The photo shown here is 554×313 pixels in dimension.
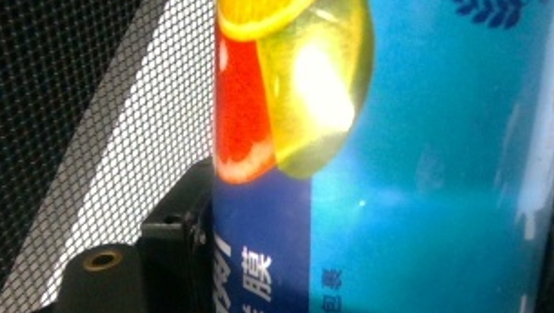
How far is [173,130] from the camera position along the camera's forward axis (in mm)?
238

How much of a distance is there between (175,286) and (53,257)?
23.1 cm

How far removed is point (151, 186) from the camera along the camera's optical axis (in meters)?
0.237

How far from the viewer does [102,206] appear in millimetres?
252

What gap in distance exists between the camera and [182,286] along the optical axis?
7.4 centimetres

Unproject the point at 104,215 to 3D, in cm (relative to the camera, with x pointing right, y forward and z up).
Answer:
(-10.4, 25.0, -3.6)

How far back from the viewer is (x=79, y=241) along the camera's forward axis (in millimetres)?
259

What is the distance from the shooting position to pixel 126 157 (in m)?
0.251

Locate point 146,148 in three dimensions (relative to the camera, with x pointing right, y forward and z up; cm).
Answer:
(-7.7, 24.5, 0.5)

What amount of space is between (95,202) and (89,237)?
0.021m

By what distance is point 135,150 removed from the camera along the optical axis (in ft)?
0.816

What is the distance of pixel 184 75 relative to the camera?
0.240m
